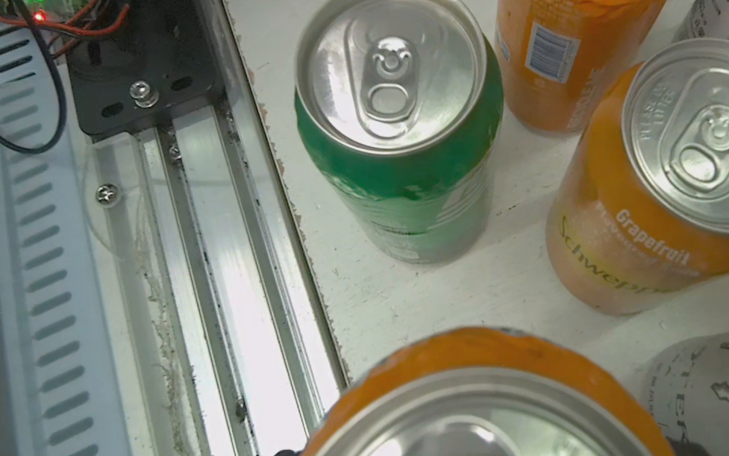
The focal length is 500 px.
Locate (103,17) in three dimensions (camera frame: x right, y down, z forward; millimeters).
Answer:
(-134, -104, 282)

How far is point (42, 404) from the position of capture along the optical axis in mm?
254

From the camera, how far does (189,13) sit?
0.279 metres

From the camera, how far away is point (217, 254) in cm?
25.9

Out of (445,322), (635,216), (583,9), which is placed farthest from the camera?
(445,322)

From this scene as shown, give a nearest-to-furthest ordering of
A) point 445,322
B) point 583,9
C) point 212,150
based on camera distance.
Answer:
point 583,9 → point 445,322 → point 212,150

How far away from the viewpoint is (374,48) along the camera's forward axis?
141 mm

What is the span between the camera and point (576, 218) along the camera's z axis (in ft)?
0.532

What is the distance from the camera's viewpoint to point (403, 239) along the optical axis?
19.7 centimetres

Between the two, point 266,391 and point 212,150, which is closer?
point 266,391

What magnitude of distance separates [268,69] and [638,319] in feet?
0.723

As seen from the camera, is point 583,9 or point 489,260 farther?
point 489,260

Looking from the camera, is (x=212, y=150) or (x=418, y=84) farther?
(x=212, y=150)

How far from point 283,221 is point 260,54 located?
0.090 meters

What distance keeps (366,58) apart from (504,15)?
0.076 meters

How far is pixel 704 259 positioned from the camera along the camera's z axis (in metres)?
0.124

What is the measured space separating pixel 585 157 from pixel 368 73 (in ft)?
0.223

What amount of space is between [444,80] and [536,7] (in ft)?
0.176

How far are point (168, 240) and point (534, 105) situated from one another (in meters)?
0.186

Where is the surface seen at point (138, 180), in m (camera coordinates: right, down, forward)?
(-0.109, -0.024, 0.271)

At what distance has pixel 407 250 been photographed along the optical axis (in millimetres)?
211

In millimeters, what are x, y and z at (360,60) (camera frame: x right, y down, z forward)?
(0, -45, 141)

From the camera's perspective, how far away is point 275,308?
0.816 ft
